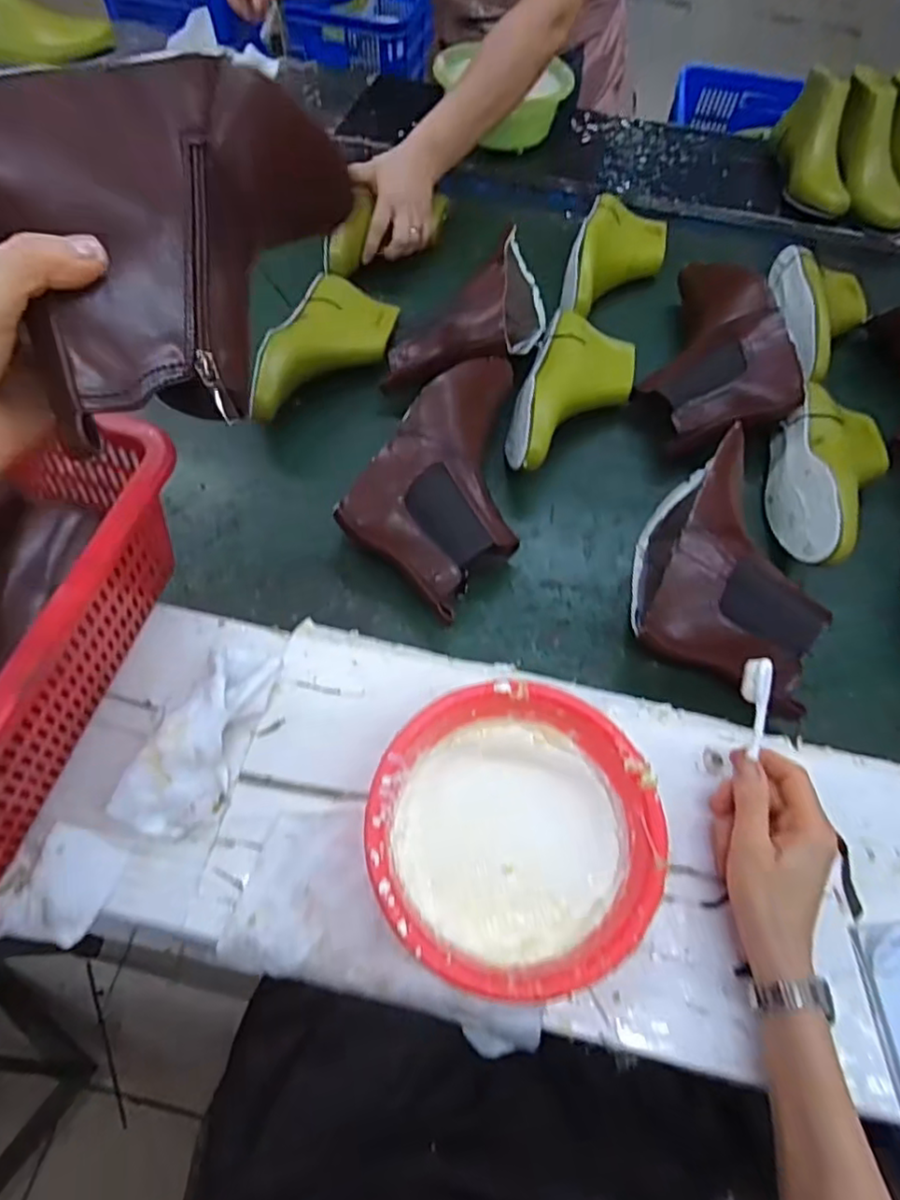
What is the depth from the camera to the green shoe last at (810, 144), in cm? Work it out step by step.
Opposite edges: (817, 69), (818, 217)
Physical size parallel to the image plane ≈ 20.5 cm
Size in pixels = sqrt((818 - 817)^2 + (217 - 69)^2) = 148 px
Focal length ≈ 620 px
Depth = focal length * physical size / size in pixels = 620 * 20.5 / 148 = 85.9 cm
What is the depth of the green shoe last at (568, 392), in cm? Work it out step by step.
Opposite edges: (584, 317), (514, 471)
Physical size parallel to the image plane ≈ 18.3 cm
Size in pixels = sqrt((584 - 514)^2 + (471 - 317)^2) = 169 px
Depth = focal length * physical size / size in pixels = 620 * 18.3 / 169 = 67.1 cm
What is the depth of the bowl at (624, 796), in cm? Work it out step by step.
Opposite edges: (515, 678), (515, 1004)
Physical size parallel to the image plane ≈ 22.8 cm
Size in pixels = 1004 - 678 = 326 px
Depth = focal length * physical size / size in pixels = 620 * 22.8 / 326 = 43.4 cm
